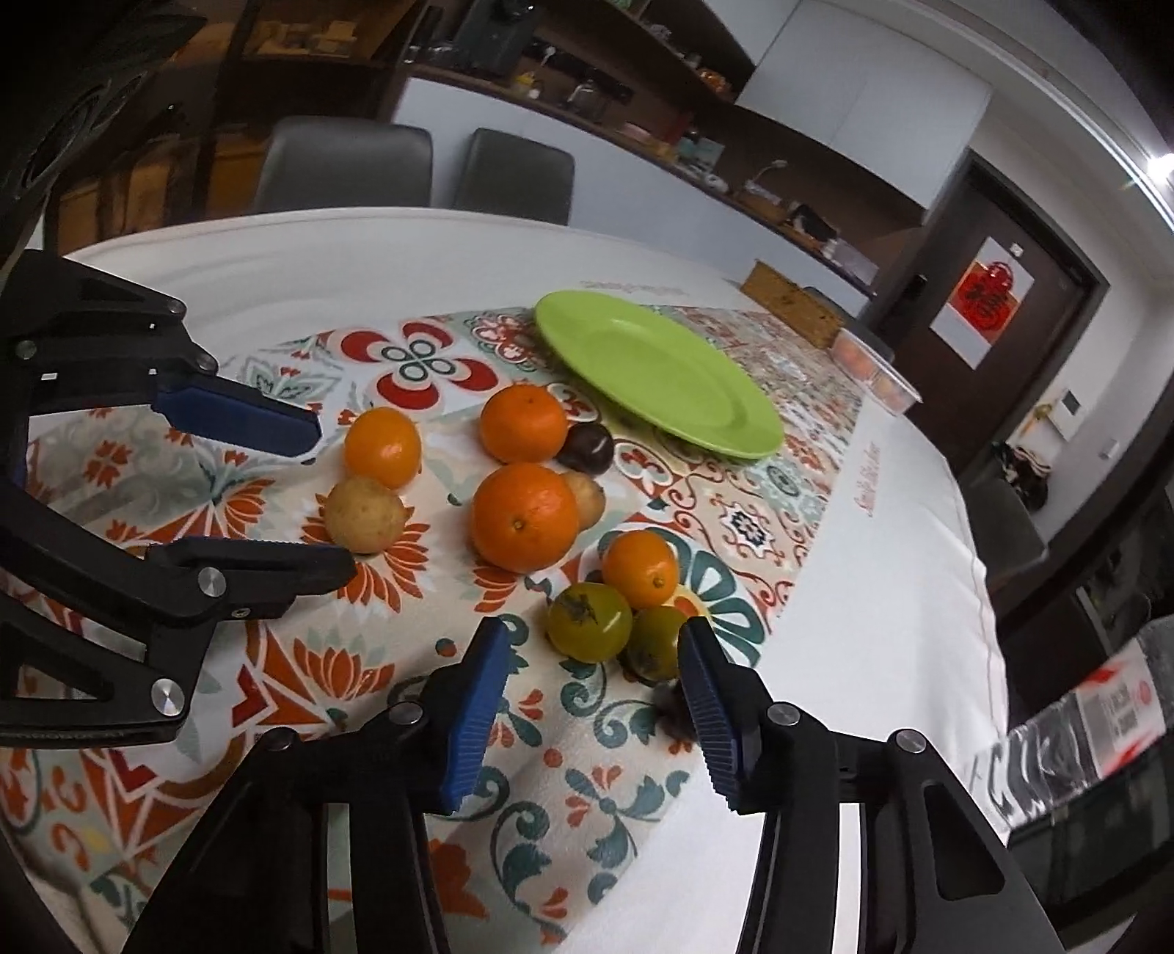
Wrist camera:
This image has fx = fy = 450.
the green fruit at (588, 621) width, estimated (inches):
1.1
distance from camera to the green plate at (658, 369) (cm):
36.1
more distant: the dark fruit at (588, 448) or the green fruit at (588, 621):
dark fruit
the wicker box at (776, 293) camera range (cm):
95.3
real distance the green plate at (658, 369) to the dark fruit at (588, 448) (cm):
17.5
